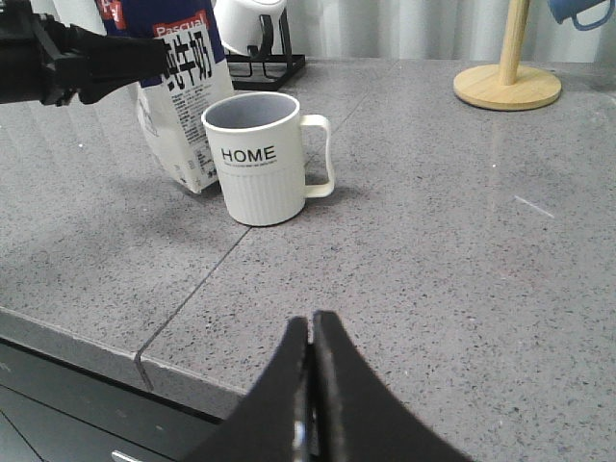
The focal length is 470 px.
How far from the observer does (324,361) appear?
90 millimetres

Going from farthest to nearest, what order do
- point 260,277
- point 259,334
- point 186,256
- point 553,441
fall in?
1. point 186,256
2. point 260,277
3. point 259,334
4. point 553,441

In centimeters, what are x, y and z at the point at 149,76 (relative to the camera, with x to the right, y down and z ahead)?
(-12.4, -11.4, 37.9)

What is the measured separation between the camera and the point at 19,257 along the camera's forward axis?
430 millimetres

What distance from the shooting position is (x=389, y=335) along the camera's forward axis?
12.36 inches

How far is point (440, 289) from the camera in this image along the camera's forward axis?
343 mm

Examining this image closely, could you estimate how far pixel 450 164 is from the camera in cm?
48.5

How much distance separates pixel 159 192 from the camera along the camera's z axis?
50.1 centimetres

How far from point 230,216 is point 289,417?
0.382 m

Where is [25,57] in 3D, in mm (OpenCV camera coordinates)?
(-189, -110, 323)

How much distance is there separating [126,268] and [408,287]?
0.764 ft

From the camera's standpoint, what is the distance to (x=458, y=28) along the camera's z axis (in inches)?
29.28

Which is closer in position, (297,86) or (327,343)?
(327,343)

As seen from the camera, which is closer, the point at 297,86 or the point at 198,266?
the point at 198,266

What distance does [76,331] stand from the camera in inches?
13.70

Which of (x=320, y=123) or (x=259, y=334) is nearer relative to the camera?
(x=259, y=334)

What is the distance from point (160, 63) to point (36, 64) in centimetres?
8.8

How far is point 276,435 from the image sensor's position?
6.8cm

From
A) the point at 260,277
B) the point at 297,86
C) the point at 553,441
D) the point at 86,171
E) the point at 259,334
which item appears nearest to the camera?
the point at 553,441

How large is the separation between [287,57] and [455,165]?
0.393m

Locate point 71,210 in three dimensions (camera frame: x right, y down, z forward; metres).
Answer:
(-0.238, -0.010, 0.488)

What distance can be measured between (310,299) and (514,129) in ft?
1.099

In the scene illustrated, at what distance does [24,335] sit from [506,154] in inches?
18.54
